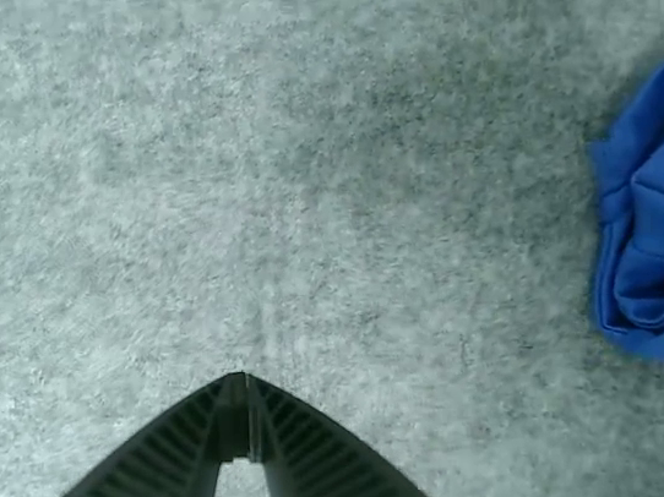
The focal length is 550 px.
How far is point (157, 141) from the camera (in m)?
0.205
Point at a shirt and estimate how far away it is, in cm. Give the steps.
Location: (636, 244)
Edges: (631, 102), (631, 351)
Size in the image = 351 - 102 = 249 px
True size: about 8.7 cm
Depth = focal length * true size / size in the image = 550 * 8.7 / 249 = 19.2 cm
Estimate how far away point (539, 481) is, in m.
0.222
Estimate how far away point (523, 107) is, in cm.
19.4
